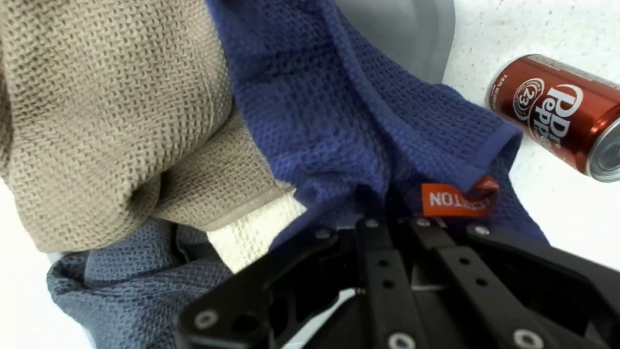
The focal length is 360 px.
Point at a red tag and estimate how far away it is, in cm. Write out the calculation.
Pixel: (446, 202)
Opposite edges: (422, 196), (495, 196)
Apparent size = 495 - 422 = 73 px
True size ≈ 2.9 cm
Distance from the camera = focal length * true size / apparent size = 360 * 2.9 / 73 = 14.3 cm
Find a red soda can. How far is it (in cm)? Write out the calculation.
Pixel: (550, 97)
Opposite edges: (548, 149), (578, 69)
Apparent size = sqrt((578 - 548)^2 + (149 - 69)^2) = 85 px
True size ≈ 5.5 cm
Distance from the camera = focal length * true size / apparent size = 360 * 5.5 / 85 = 23.3 cm
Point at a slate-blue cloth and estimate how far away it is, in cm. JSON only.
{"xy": [354, 125], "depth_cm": 14.0}
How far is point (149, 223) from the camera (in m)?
0.24
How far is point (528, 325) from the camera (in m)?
0.07
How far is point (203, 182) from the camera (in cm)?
23.1
